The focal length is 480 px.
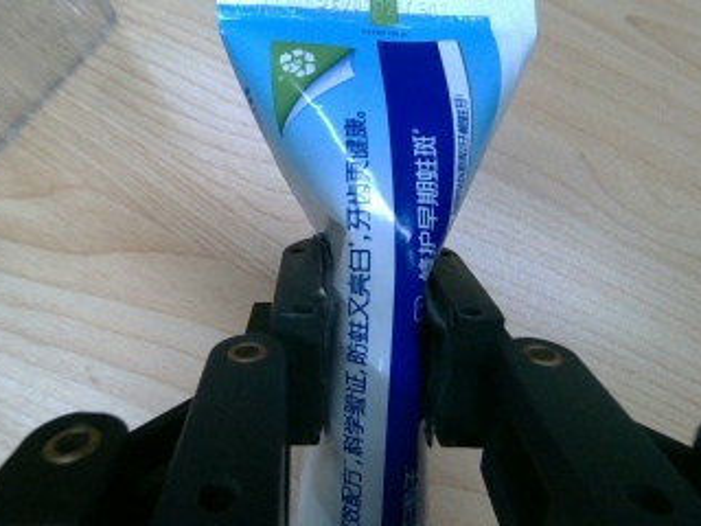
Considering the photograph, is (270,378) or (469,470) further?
(469,470)

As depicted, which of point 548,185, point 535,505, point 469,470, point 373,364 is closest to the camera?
point 535,505

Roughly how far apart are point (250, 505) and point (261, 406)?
16 millimetres

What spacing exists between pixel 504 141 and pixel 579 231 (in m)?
0.042

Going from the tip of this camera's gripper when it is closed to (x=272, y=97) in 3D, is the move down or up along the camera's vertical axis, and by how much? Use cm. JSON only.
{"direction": "up", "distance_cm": 3.6}

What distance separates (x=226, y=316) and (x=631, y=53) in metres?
0.182

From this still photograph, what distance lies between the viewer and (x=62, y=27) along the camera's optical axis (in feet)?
0.515

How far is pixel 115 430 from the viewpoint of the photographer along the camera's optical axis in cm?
6.1

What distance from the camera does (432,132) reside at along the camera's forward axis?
79 mm

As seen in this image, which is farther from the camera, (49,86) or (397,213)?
(49,86)

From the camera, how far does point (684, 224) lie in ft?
0.578

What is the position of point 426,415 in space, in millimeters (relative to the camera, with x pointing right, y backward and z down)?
(14, -88, 28)

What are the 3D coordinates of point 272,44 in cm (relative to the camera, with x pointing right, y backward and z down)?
(-1.3, -7.7, -3.6)

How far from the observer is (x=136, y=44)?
0.175 meters

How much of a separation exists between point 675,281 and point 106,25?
0.740 ft

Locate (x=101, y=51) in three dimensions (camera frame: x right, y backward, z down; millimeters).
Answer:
(-94, -173, -80)

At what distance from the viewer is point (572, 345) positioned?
6.49 inches

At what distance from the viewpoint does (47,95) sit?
0.545 ft

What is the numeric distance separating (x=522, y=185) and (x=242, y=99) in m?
0.107

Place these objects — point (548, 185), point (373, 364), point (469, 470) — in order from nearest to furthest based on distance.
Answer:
point (373, 364) < point (469, 470) < point (548, 185)

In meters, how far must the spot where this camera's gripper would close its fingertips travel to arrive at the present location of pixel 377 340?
0.029

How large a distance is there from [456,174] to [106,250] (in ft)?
0.424

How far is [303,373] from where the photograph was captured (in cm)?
8.0

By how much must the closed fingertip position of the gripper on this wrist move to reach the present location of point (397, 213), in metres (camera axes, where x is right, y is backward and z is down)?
(0.005, 0.033, -0.017)

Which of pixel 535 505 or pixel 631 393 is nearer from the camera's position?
pixel 535 505

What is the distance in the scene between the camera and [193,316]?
6.19 inches

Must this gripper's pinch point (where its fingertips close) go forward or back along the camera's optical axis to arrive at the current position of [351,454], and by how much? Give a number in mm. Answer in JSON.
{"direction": "back", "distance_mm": 24}
